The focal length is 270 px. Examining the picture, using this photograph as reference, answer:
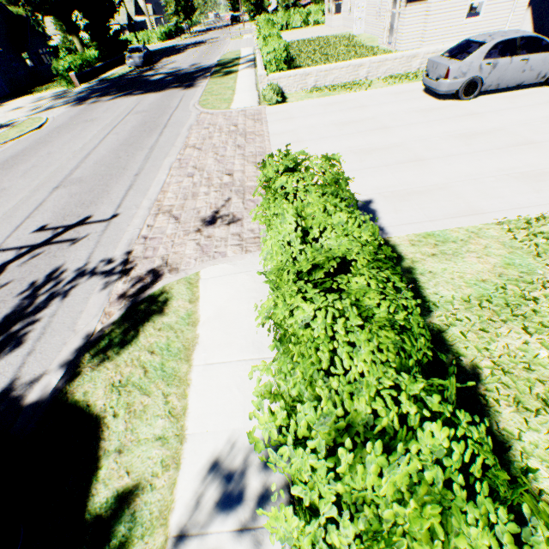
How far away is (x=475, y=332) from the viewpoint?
3.64 meters

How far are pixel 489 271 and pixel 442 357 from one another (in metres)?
3.36

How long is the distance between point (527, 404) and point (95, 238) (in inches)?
316

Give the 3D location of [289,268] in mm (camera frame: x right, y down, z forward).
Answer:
(134, -58, 2457)

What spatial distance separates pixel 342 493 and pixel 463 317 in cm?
343

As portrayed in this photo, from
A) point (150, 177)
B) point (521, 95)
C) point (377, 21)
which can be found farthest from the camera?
point (377, 21)

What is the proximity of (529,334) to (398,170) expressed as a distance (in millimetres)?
4756

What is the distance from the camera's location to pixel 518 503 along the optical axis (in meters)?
2.46

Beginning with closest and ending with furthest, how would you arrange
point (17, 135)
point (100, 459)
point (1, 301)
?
1. point (100, 459)
2. point (1, 301)
3. point (17, 135)

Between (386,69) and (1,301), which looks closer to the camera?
(1,301)

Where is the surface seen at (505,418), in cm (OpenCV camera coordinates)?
(246, 153, 292)

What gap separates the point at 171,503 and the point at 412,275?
14.2ft

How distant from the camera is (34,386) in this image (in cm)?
388

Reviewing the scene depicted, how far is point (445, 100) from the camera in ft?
32.6

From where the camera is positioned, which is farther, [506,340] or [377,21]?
[377,21]

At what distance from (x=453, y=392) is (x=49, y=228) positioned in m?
8.90

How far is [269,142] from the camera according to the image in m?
9.27

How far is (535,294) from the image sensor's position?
3922 millimetres

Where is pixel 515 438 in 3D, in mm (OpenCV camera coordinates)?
(2421, 1647, 2752)

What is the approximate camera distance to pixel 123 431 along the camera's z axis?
323cm

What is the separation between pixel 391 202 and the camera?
19.4ft

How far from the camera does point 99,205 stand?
7.57 meters
